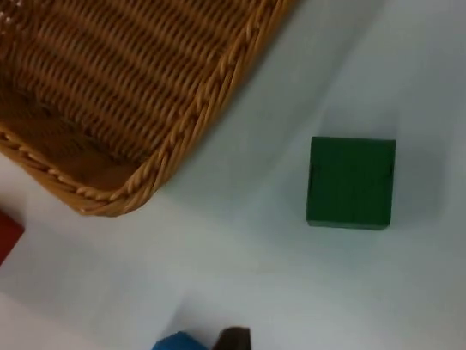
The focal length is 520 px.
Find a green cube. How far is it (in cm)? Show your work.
Position in the image: (349, 195)
Edge pixels: (347, 227), (353, 138)
Span in the image = sqrt((353 - 347)^2 + (227 - 138)^2) = 89 px
Real span: about 5.1 cm
Depth = focal length * real span / span in the image = 520 * 5.1 / 89 = 29.8 cm
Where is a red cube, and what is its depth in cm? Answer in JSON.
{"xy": [15, 230], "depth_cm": 36.9}
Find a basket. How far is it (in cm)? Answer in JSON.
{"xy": [115, 85], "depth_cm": 36.0}
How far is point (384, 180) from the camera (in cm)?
29.5
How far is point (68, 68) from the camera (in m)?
0.366
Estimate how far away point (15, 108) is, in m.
0.347
